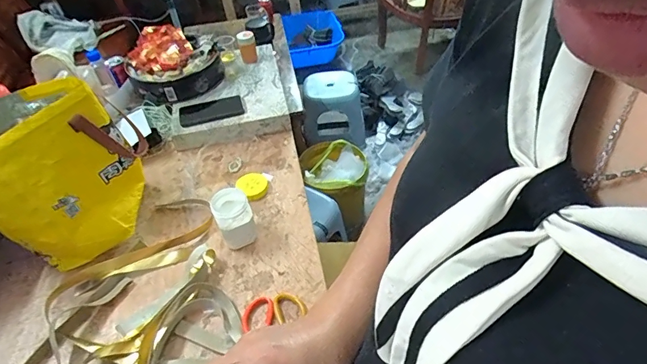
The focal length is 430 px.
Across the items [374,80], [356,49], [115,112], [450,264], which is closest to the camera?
[450,264]

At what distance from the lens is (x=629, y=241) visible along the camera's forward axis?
14.2cm

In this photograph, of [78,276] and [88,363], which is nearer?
[88,363]

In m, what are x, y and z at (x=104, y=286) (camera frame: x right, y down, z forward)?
(-0.410, 0.196, 0.798)

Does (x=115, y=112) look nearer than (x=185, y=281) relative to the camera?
No

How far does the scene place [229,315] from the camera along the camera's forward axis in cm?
74.2

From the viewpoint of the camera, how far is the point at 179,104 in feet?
3.717

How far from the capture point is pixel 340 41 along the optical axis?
9.082ft

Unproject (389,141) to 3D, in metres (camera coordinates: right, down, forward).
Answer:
(0.320, -0.195, 2.081)

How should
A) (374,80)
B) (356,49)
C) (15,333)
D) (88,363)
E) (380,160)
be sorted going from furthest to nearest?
1. (356,49)
2. (374,80)
3. (380,160)
4. (15,333)
5. (88,363)

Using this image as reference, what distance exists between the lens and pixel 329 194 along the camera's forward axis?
1521 mm

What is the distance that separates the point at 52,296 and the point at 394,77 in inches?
78.17

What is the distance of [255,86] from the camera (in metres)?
1.177

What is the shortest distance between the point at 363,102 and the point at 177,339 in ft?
5.486

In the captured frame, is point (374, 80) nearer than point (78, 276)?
No

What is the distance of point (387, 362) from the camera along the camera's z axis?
0.247 meters

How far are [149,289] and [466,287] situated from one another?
0.733 m

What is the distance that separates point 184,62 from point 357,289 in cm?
98.6

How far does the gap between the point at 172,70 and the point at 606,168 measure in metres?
1.178

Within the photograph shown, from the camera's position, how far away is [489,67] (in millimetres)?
233

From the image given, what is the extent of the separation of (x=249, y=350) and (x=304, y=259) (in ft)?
1.682

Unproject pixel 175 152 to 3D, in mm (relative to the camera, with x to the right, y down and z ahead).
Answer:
(-376, -74, 1085)

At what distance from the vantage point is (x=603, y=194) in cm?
17.5
